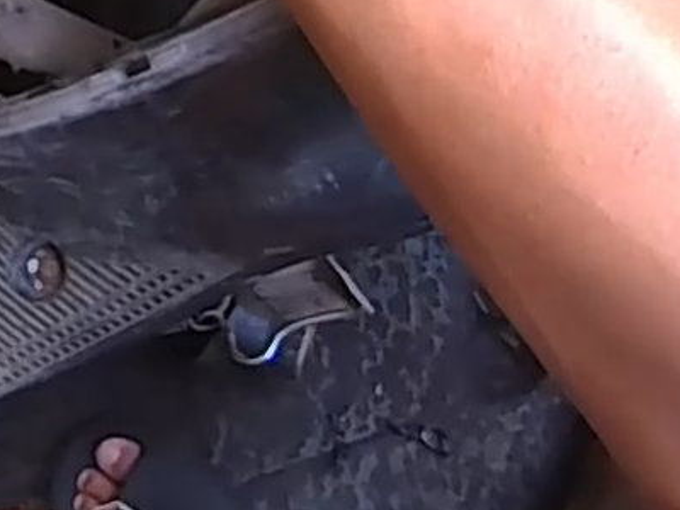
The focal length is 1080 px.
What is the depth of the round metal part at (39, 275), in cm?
53.4
